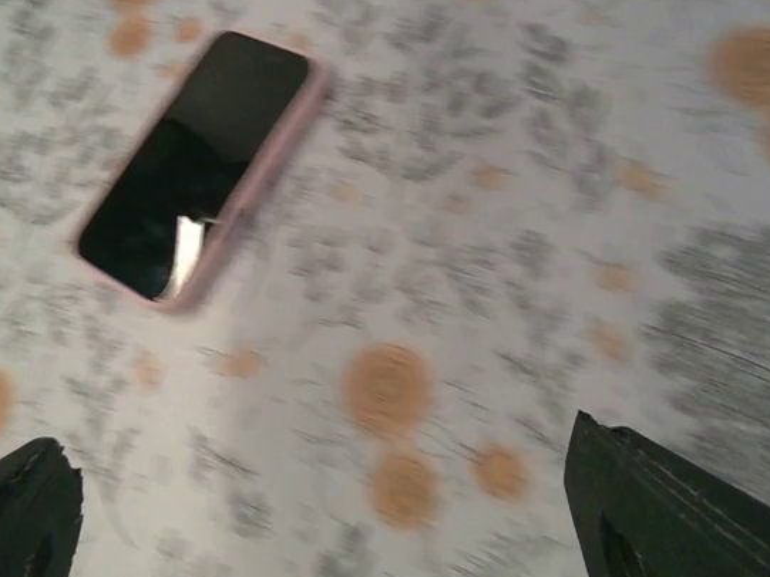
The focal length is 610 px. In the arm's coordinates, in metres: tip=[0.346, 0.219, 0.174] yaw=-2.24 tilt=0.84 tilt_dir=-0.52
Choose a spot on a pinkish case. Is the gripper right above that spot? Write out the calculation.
Pinkish case: at (295, 118)
Spot straight below the gripper: (407, 486)
Error right in the picture ≈ -0.046 m
Error up in the picture ≈ 0.170 m
Picture right, in the arm's axes = (cos(yaw), sin(yaw)) = (cos(-2.24), sin(-2.24)) = (-0.620, -0.784)
Picture up, in the arm's axes = (-sin(yaw), cos(yaw)) = (0.784, -0.620)
Move = error right × picture right + error up × picture up = -0.046 × (-0.620, -0.784) + 0.170 × (0.784, -0.620) = (0.162, -0.069) m
Target = tip + move = (0.346, 0.219) + (0.162, -0.069) = (0.508, 0.150) m
Length of the move = √(0.162² + (-0.069)²) = 0.176 m
Lined up (within 0.02 m)? 0.176 ≥ 0.02, so no
